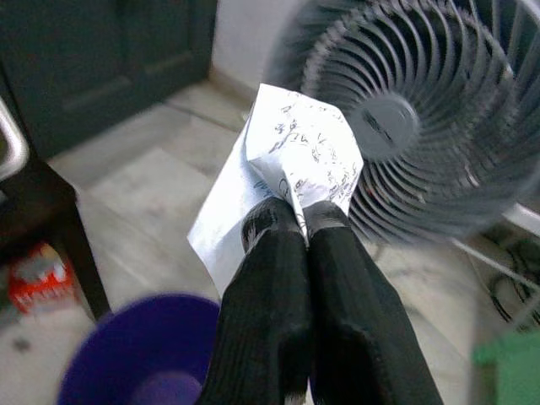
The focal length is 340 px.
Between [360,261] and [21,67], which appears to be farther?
[21,67]

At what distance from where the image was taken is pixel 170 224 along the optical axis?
0.947 meters

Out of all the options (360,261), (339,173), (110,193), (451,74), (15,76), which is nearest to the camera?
(360,261)

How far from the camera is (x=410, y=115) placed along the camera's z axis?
288 mm

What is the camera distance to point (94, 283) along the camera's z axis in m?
0.654

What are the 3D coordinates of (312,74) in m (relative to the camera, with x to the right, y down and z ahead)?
(0.042, -0.118, 0.325)

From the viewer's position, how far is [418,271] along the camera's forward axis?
1.006m

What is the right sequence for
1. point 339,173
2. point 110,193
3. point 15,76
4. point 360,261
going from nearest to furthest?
point 360,261, point 339,173, point 15,76, point 110,193

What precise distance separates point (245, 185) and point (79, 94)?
1.037 m

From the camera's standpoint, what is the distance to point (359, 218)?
1.153 feet

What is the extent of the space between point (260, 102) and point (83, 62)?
100.1 centimetres

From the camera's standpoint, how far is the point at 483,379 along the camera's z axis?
2.782ft

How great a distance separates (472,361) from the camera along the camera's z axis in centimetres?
86.9

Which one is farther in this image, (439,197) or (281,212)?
(439,197)

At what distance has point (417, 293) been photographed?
955 mm

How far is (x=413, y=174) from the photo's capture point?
0.307m

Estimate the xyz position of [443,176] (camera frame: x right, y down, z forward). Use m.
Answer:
(0.153, -0.019, 0.297)

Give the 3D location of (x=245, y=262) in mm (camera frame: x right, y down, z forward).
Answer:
(-5, 13, 68)

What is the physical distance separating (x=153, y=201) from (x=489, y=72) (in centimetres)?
88.7

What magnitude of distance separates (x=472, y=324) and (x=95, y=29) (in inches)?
50.70

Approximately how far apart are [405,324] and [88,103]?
1127mm

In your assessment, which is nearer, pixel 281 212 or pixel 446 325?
pixel 281 212

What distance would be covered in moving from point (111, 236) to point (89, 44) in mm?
515
